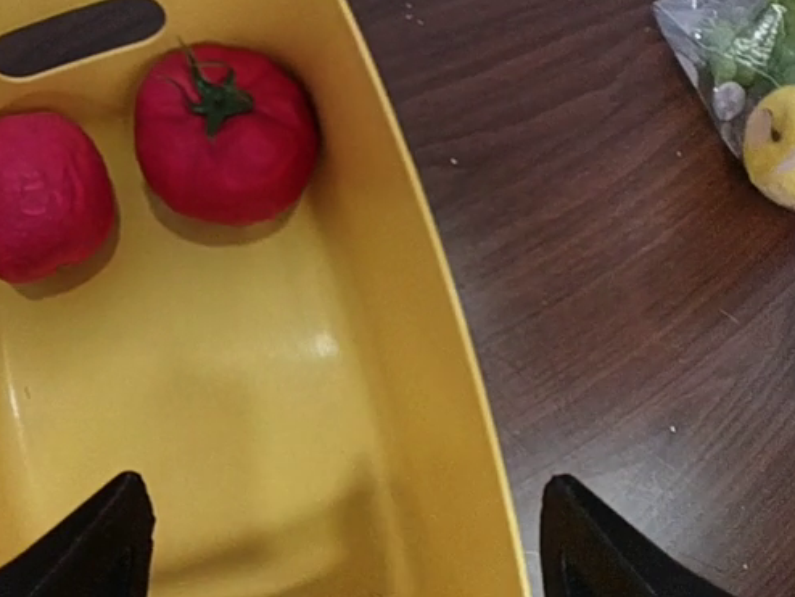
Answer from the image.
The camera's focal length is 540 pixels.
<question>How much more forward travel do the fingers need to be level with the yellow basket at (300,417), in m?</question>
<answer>Approx. 0.117 meters.</answer>
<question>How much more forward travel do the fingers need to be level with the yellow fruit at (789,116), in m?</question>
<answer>Approx. 0.173 meters.</answer>
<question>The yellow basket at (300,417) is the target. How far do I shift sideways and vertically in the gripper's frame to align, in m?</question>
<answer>It's 0.021 meters left and 0.090 meters down.</answer>
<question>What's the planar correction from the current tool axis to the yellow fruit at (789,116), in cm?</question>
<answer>Move 25.0 centimeters right and 5.0 centimeters up.</answer>
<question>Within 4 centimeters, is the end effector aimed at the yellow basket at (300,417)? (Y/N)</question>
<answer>N</answer>
